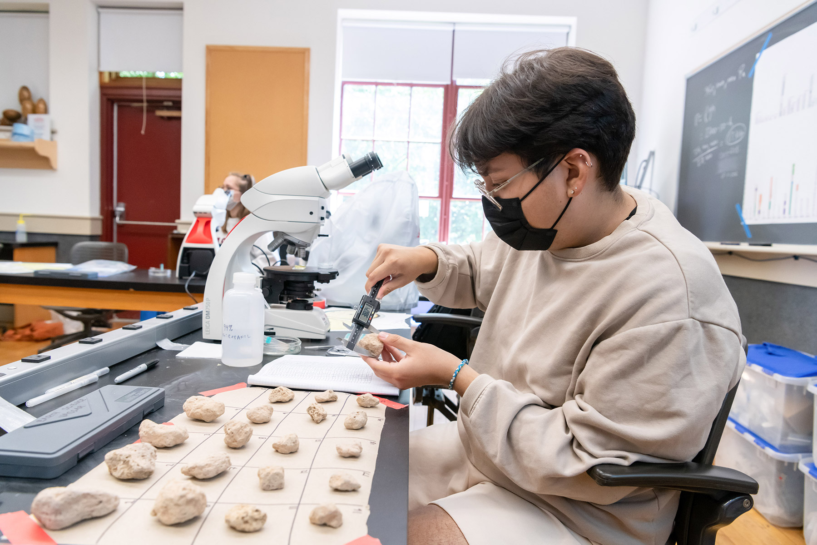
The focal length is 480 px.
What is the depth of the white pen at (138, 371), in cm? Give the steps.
Opposite edges: (114, 381), (158, 360)
True size across the line of sight ~ 10.0 cm
Size in pixels = sqrt((158 - 114)**2 + (381 - 360)**2) = 49 px
Depth = focal length * true size / size in pixels = 480 * 10.0 / 49 = 98.0 cm
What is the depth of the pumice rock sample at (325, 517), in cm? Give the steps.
Opposite edges: (309, 515), (342, 515)
True size across the line of sight ~ 3.6 cm
Size in pixels = 342 - 309 = 33 px
Depth = focal length * true size / size in pixels = 480 * 3.6 / 33 = 52.4 cm
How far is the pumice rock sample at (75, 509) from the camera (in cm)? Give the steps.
Opposite edges: (31, 508), (116, 508)
True size across the line of sight ~ 8.7 cm
Size in pixels = 116 - 31 = 85 px
Depth = focal length * true size / size in pixels = 480 * 8.7 / 85 = 49.1 cm
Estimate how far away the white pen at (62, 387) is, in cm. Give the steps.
Opposite edges: (25, 404), (109, 370)
True size across the line of sight ~ 16.2 cm
Size in pixels = sqrt((109 - 25)**2 + (404 - 370)**2) = 91 px
Depth = focal length * true size / size in pixels = 480 * 16.2 / 91 = 85.5 cm
